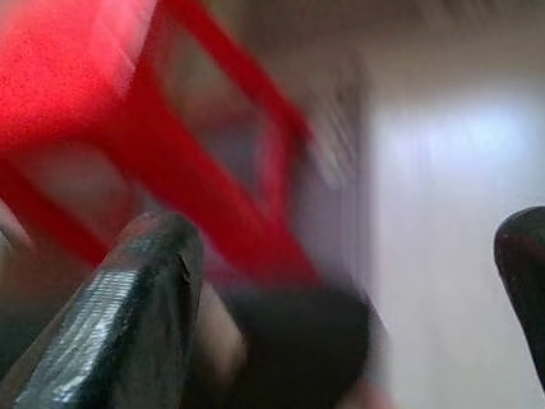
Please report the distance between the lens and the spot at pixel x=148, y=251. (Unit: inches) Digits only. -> 3.3
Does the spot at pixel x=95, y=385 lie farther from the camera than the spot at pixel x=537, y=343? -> No.
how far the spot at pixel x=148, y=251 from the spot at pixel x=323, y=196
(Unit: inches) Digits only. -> 32.4
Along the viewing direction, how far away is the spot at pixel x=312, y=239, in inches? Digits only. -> 34.2
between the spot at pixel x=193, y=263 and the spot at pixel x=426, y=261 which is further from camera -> spot at pixel x=426, y=261
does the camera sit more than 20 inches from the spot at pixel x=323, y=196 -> Yes.
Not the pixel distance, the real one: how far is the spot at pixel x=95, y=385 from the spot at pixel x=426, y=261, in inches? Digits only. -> 29.2
